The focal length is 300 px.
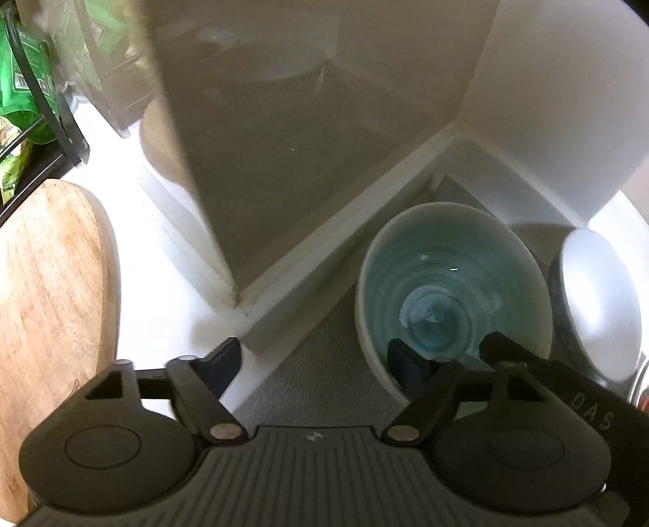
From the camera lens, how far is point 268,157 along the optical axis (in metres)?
0.08

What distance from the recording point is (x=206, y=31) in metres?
0.04

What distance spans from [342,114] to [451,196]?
16.0cm

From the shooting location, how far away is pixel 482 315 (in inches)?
6.93

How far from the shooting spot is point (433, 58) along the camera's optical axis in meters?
0.11

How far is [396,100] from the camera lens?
0.12 meters

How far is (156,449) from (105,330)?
0.15 m

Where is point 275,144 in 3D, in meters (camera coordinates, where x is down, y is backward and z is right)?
(-0.036, -0.081, -0.013)

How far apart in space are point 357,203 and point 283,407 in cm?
12.2

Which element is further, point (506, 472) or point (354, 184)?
point (354, 184)

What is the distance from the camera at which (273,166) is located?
8.8 centimetres

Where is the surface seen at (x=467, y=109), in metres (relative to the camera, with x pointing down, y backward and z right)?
(-0.127, -0.196, 0.119)

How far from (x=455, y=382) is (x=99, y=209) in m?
0.28

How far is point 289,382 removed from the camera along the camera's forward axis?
0.16 m

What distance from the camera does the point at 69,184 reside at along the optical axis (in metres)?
0.21

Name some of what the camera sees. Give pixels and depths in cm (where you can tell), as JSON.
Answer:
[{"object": "white bench", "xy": [170, 260]}, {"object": "wooden board", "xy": [49, 300]}, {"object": "teal bowl", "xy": [450, 284], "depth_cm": 18.4}]

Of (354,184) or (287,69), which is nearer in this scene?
(287,69)

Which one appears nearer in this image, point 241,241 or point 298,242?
point 241,241
